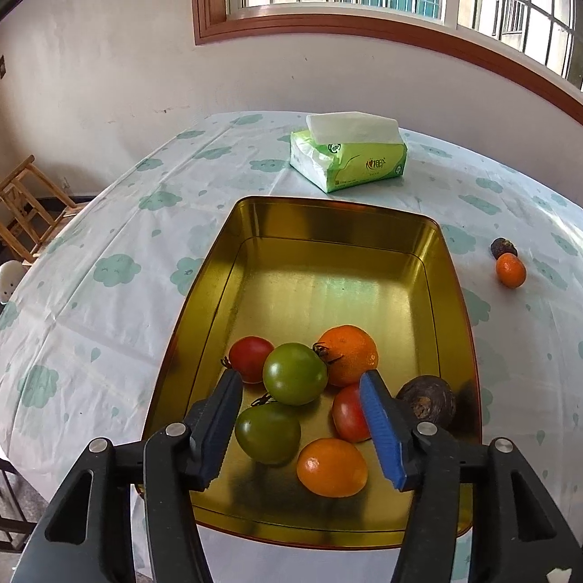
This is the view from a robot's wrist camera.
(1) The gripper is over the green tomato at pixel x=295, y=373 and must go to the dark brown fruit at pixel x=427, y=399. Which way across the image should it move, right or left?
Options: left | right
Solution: right
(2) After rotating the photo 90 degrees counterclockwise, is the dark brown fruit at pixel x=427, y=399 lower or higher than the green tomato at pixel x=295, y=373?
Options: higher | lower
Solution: higher
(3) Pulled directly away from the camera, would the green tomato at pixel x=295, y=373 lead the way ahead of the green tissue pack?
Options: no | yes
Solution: no
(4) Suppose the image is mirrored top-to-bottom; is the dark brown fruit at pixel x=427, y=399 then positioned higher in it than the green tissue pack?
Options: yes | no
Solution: yes
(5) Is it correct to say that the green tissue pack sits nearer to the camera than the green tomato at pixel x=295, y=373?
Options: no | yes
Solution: no
